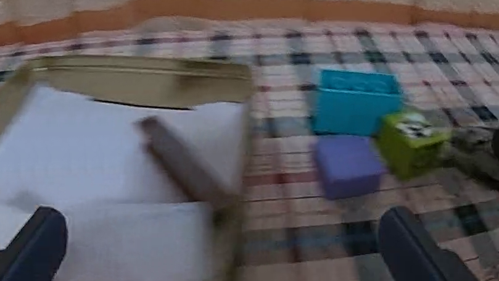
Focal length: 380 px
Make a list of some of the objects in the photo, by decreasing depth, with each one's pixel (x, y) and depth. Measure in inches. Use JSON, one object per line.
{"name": "teal plastic block", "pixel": [348, 102], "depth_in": 10.3}
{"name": "purple cube", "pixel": [346, 166], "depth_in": 9.0}
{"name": "green cube", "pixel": [411, 142], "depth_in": 8.9}

